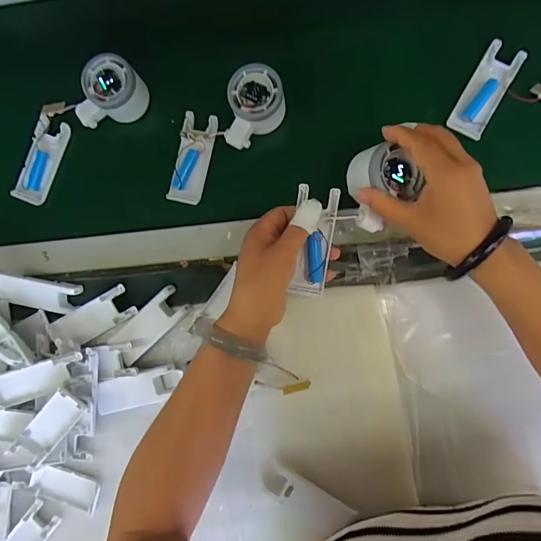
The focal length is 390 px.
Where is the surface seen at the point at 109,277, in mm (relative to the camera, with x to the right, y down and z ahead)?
(-186, 8, 453)

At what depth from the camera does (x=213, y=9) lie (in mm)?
507

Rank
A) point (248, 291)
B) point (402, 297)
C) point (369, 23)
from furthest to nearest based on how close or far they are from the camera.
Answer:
point (369, 23)
point (402, 297)
point (248, 291)

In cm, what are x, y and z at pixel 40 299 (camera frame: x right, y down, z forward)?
(-27.1, 3.4, 46.1)

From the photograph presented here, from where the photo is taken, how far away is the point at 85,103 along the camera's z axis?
46.1cm

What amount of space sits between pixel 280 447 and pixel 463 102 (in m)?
0.440

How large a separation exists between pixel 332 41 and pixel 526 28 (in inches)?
8.87

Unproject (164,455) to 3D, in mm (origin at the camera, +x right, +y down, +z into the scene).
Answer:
(-84, 147, 312)

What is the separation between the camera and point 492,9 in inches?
17.97

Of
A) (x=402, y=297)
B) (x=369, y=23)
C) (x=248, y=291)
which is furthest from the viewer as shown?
(x=369, y=23)

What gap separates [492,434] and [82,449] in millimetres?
475

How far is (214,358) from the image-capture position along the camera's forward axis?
323 millimetres

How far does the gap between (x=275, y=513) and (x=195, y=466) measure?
16.6 cm

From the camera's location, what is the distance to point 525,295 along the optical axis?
314mm

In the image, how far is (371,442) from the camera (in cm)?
44.5

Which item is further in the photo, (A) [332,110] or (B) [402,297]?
(A) [332,110]

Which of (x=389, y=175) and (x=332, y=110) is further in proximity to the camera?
(x=332, y=110)

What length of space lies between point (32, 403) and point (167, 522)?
0.264 m

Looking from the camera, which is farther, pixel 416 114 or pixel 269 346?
pixel 416 114

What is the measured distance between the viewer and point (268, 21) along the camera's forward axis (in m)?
0.520

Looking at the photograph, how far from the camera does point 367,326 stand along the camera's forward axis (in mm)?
445

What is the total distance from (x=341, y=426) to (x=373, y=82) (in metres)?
0.450

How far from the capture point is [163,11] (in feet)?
1.645
